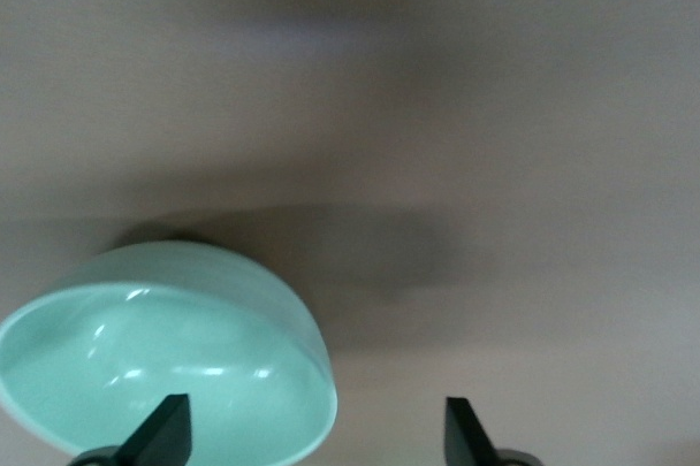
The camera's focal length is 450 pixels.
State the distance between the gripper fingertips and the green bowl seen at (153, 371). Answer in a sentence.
The gap from the gripper tips to the green bowl seen at (153, 371) is around 117 mm.
